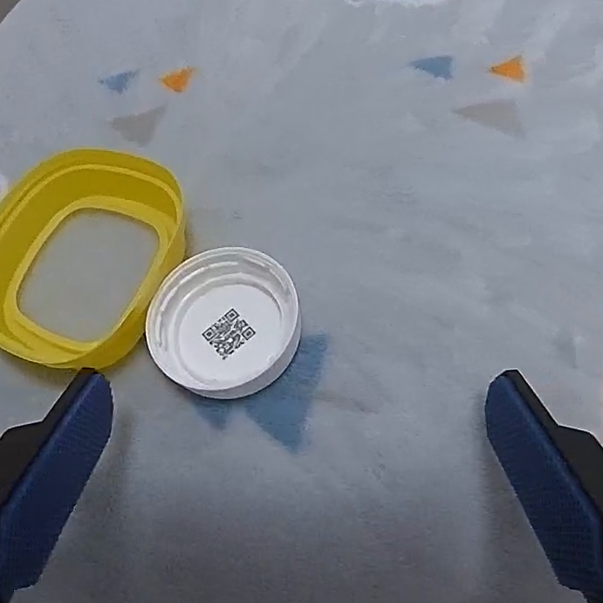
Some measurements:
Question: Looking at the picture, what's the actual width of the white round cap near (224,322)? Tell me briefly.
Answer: About 1.6 inches across.

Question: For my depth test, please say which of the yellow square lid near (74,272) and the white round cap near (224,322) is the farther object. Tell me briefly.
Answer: The yellow square lid, by depth.

